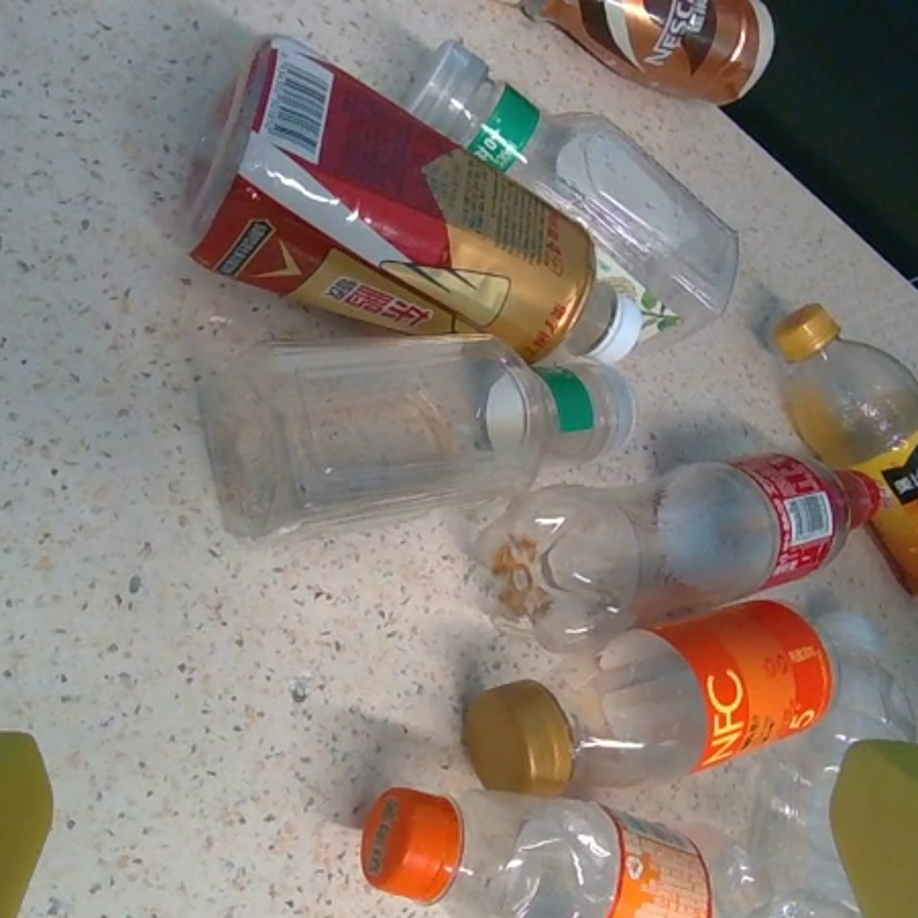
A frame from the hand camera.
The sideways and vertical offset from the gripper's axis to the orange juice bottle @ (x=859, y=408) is 23 cm to the right and 8 cm down.
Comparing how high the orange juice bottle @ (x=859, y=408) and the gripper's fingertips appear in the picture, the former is higher.
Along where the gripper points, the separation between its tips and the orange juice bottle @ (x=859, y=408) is 34 cm.
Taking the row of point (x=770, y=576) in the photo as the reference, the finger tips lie below it.
